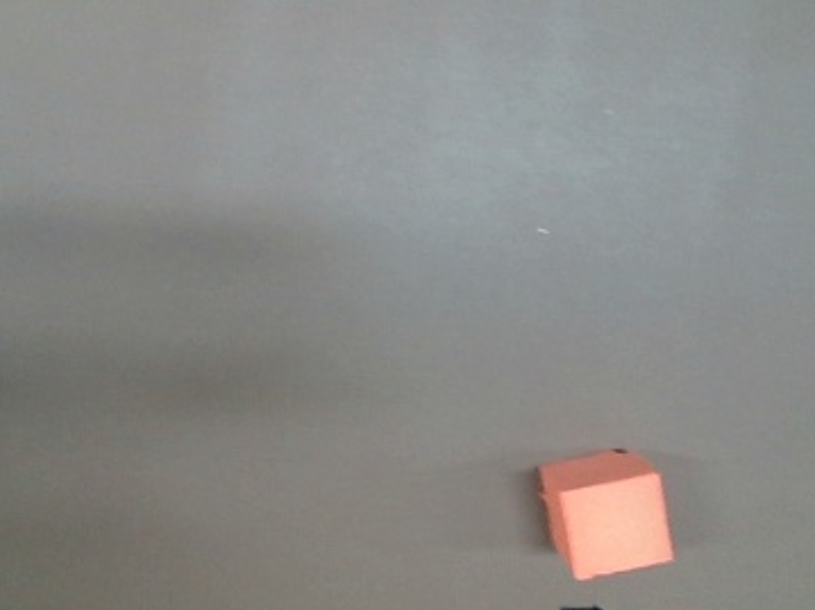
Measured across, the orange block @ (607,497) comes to 7.1 cm.
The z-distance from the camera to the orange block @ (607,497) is 54.0 cm.
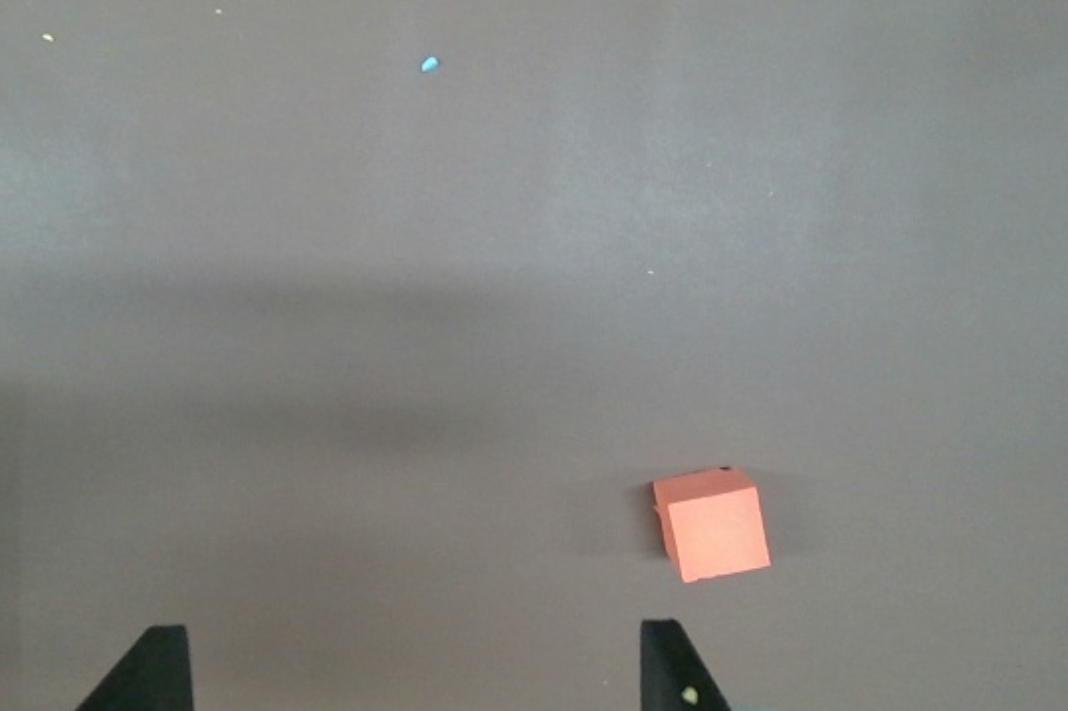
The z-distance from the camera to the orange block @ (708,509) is 52.7 cm.
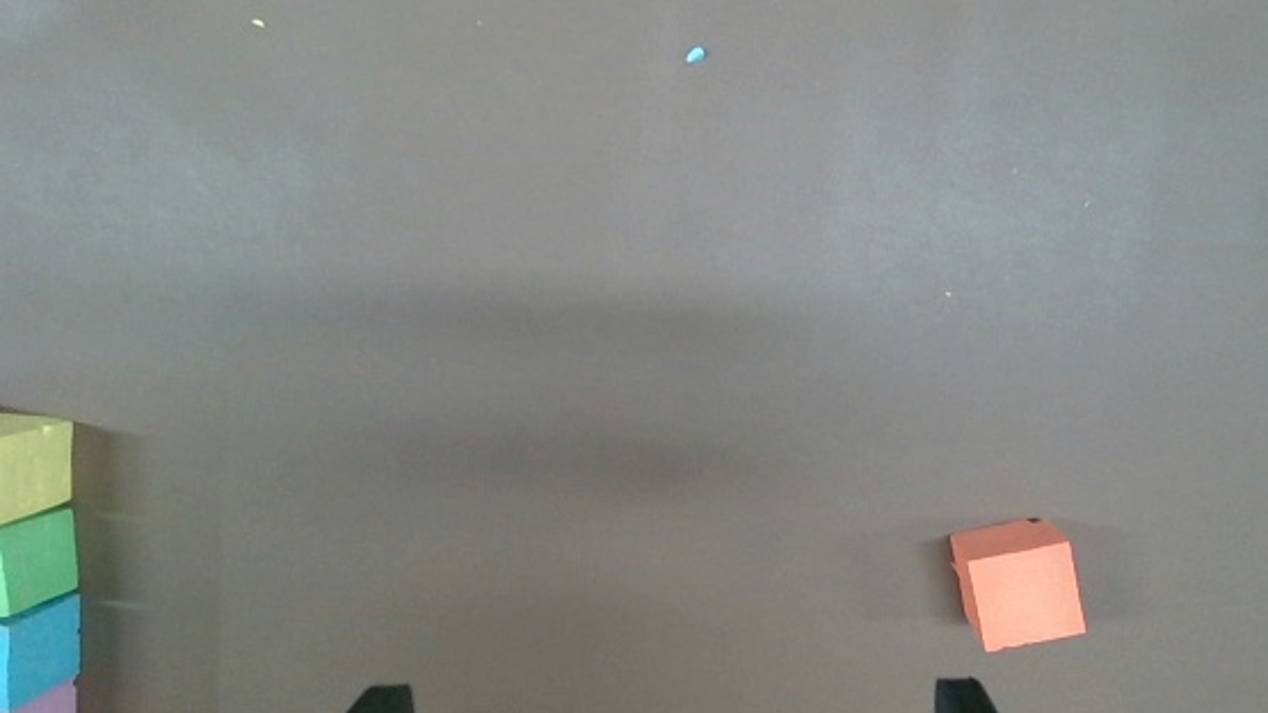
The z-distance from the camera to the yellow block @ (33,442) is 59.2 cm.
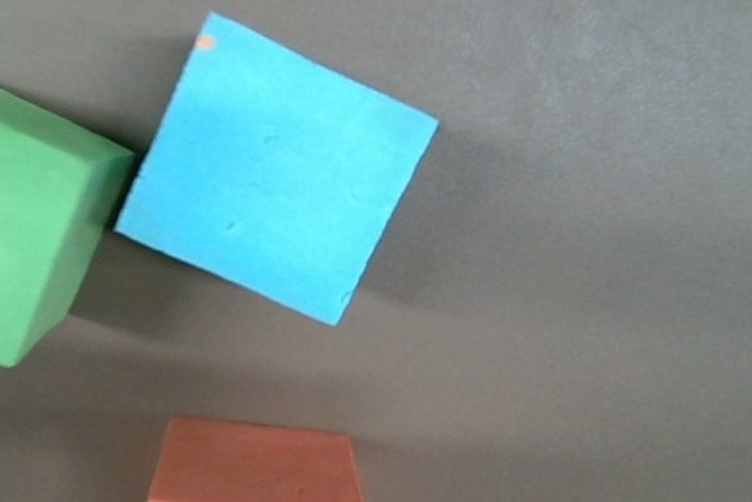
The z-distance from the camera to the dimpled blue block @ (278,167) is 18.5 cm.
